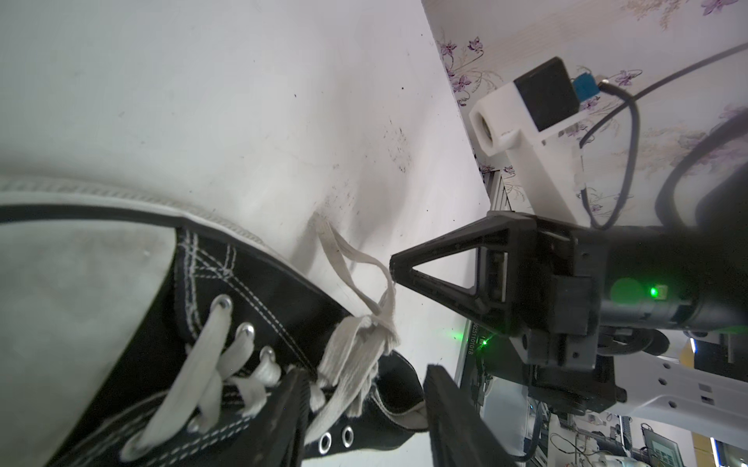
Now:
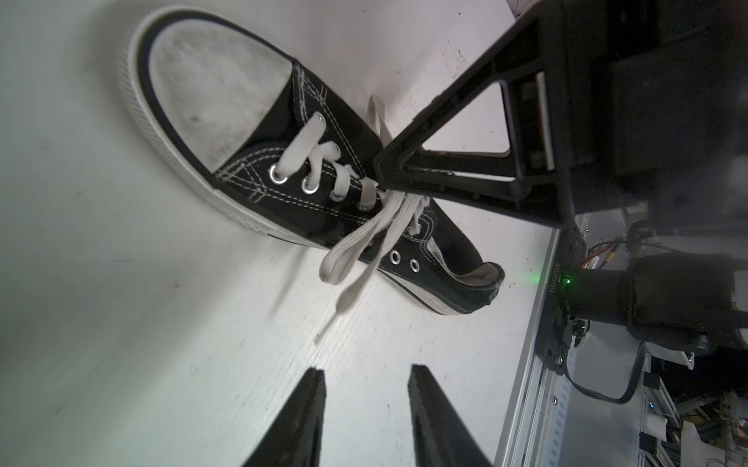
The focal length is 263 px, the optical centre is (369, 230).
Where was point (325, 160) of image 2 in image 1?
[226, 385]
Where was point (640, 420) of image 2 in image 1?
[525, 427]
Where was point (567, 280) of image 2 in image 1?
[483, 341]
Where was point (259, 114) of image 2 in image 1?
[99, 374]
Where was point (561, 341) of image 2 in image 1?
[477, 402]
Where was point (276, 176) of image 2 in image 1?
[134, 452]
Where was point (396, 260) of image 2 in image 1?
[326, 447]
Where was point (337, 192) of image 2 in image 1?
[246, 417]
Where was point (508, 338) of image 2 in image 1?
hidden
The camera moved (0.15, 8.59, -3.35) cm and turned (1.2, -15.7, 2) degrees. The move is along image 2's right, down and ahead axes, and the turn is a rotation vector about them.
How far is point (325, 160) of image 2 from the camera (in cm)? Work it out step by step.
In image 1: (226, 385)
Lens distortion: small, but non-square pixels can throw off triangulation
Estimated depth ≈ 13.1 cm
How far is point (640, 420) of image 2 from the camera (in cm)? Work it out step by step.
In image 1: (525, 427)
Lens distortion: small, but non-square pixels can throw off triangulation
Estimated depth ≈ 55.8 cm
